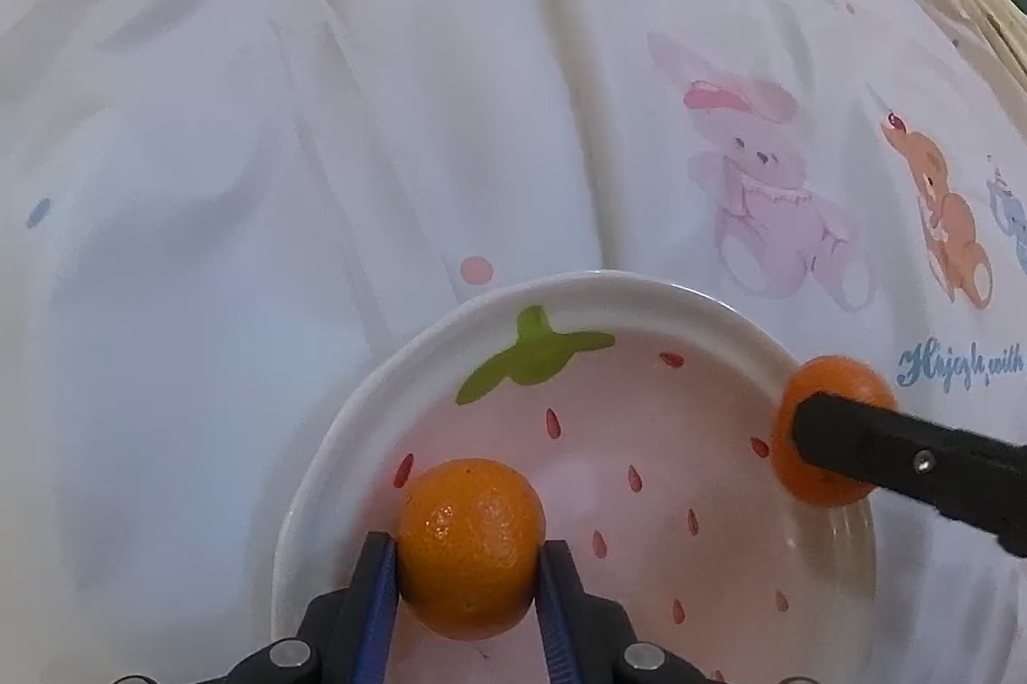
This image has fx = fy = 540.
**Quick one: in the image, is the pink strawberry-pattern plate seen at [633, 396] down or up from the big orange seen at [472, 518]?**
up

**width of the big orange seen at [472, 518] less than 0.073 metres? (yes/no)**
Yes

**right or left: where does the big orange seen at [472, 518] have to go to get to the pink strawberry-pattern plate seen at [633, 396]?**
right

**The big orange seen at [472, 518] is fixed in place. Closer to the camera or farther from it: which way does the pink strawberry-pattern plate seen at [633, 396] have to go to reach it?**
closer

